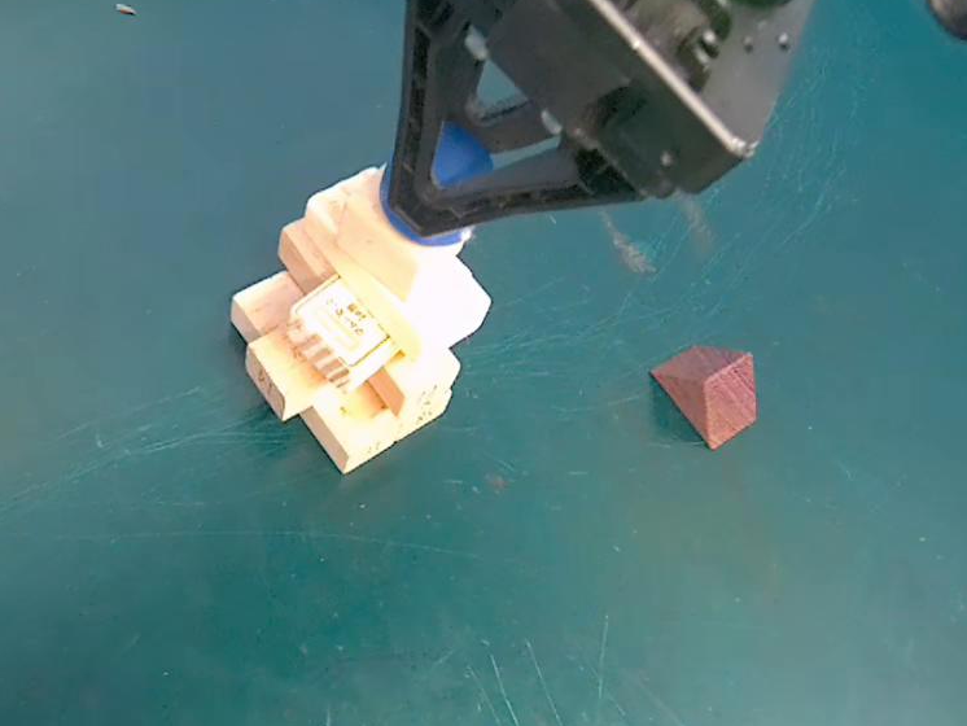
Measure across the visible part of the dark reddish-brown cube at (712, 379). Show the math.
Actual size ~ 3.9 cm
Edges: (687, 349), (749, 425)
Size in the image = sqrt((749 - 687)**2 + (425 - 349)**2) = 98 px
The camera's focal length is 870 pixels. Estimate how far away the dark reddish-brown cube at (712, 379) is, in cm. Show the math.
Distance = focal length * actual size / size in the image = 870 * 3.9 / 98 = 34.6 cm
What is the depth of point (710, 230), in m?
0.410
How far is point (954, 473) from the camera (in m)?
0.380
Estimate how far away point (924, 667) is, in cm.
33.7
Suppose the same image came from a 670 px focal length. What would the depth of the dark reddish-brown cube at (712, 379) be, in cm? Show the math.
Distance = focal length * actual size / size in the image = 670 * 3.9 / 98 = 26.7 cm
